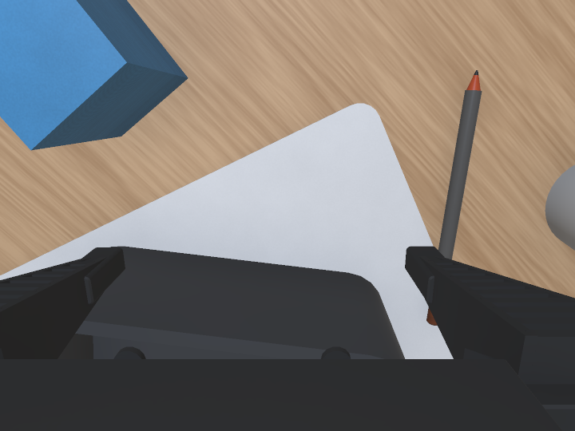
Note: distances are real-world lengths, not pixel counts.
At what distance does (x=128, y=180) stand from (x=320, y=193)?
0.103m

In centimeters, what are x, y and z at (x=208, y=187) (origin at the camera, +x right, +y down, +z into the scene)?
(-4.2, -1.5, 21.3)

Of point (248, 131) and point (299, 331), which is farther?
point (248, 131)

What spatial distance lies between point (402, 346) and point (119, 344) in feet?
0.539

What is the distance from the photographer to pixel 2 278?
9.13 inches

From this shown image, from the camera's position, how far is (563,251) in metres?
0.216

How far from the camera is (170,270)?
20.0 centimetres

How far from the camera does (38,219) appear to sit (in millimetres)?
224

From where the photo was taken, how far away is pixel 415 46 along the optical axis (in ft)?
0.633

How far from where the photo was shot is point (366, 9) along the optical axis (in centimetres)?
19.0

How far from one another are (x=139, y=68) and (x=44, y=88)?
31 millimetres

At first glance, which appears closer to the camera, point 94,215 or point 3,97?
point 3,97

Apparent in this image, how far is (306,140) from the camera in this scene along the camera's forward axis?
204 millimetres

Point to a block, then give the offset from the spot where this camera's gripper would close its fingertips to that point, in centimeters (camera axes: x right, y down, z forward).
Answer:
(79, 70), offset (-6.0, -6.3, -0.8)

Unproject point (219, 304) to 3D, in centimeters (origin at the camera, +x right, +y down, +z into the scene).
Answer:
(-2.9, 3.8, 17.2)

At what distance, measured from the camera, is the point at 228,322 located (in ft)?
0.522

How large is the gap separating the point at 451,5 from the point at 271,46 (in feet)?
0.282

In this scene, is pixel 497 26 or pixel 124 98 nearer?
pixel 124 98

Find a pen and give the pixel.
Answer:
(459, 172)
